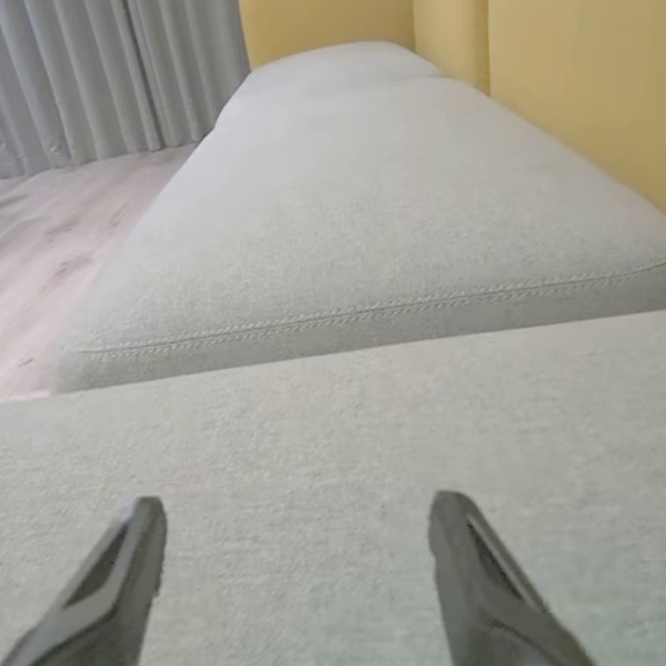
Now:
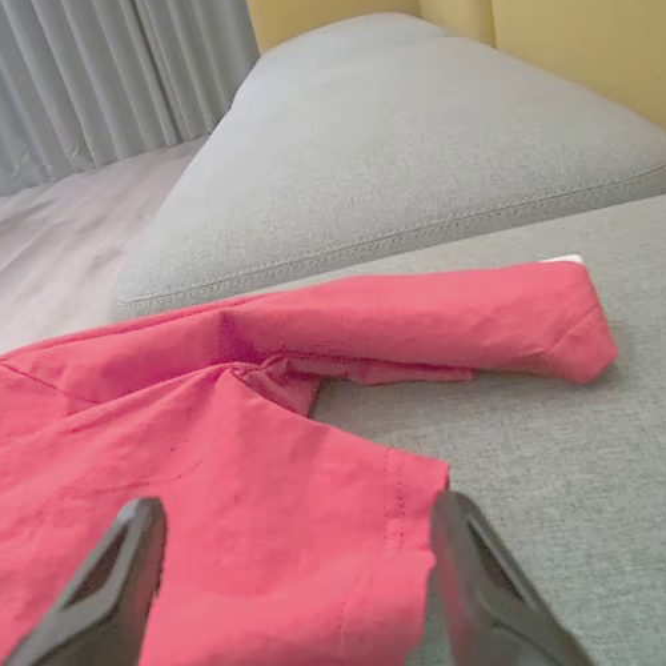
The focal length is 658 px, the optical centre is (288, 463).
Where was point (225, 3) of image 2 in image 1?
[220, 14]
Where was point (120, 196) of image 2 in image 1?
[96, 199]
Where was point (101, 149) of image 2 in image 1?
[81, 148]
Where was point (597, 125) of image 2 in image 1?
[599, 207]
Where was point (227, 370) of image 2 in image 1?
hidden
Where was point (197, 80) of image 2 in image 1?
[185, 88]
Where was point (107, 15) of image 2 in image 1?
[97, 13]
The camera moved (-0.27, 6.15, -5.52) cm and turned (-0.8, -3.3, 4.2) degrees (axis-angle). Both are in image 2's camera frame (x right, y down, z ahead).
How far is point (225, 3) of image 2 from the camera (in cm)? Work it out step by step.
In image 1: (220, 14)
Lens distortion: too large to triangulate
Depth ≈ 308.4 cm
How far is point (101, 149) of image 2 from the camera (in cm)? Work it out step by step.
In image 1: (81, 148)
Lens distortion: small
Corrected for the turn = (81, 148) rotated by (0.8, 3.3, -4.2) degrees = (98, 157)
Shift in y = 157 - 149 = 8 px, too small to triangulate
Depth ≈ 348.1 cm
